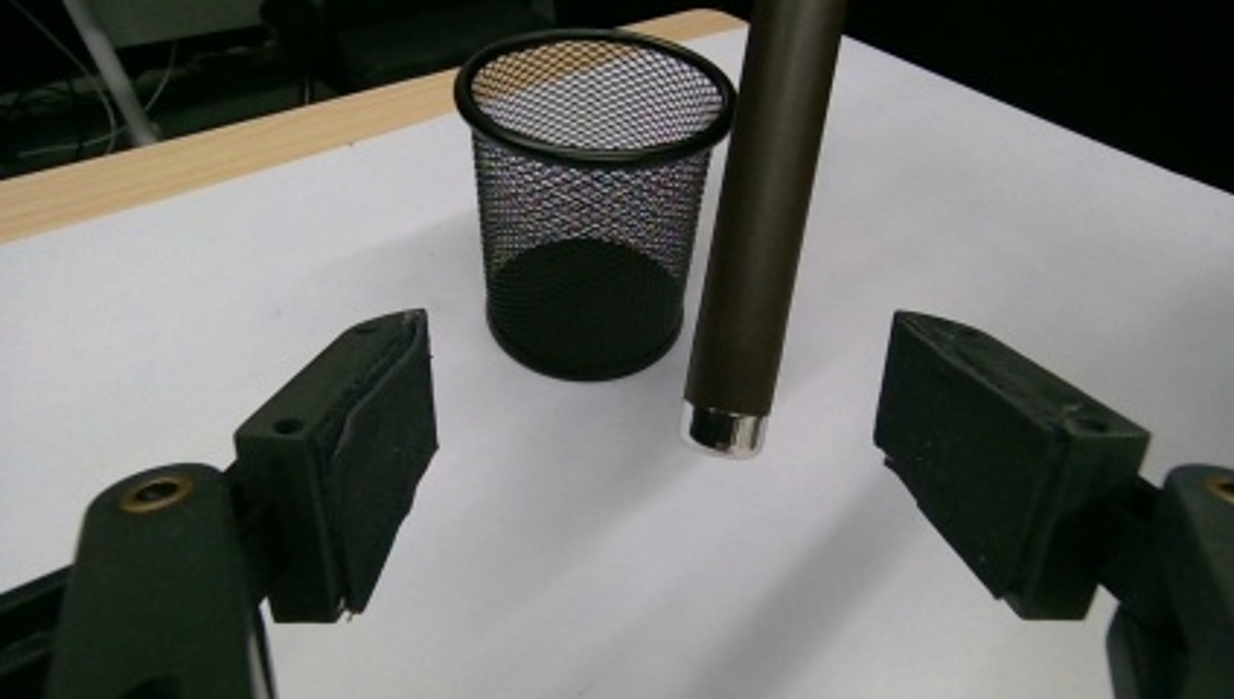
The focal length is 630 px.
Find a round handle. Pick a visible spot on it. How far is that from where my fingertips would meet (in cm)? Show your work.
Where the fingertips would meet: pixel (673, 360), depth ≈ 11.2 cm
Round handle: pixel (758, 219), depth ≈ 12.4 cm
Forward = object depth - fingertip depth = 12.4 - 11.2 = 1.2 cm
Right of the fingertips ≈ 1.8 cm
Down from the fingertips ≈ -2.7 cm
Total distance = sqrt(forward^2 + right^2 + down^2) = sqrt(1.2^2 + 1.8^2 + (-2.7)^2) = 3.5 cm
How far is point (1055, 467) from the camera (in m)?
0.067
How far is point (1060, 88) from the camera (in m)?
0.637
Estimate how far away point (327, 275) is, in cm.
27.8
